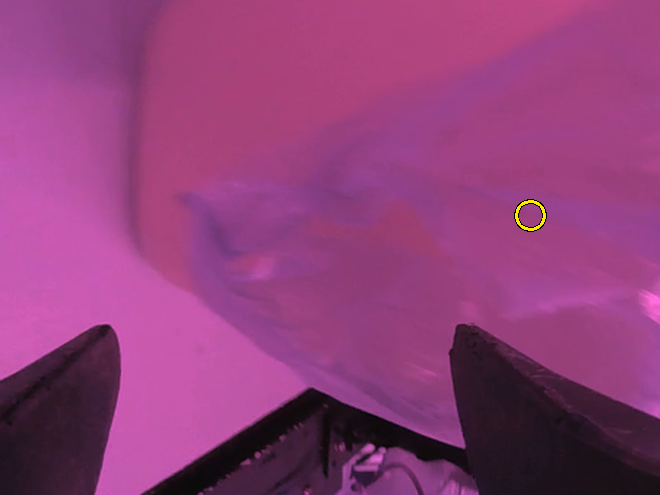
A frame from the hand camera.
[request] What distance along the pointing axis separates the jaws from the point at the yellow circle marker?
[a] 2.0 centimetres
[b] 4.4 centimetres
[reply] b
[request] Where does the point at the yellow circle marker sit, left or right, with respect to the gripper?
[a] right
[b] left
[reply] a
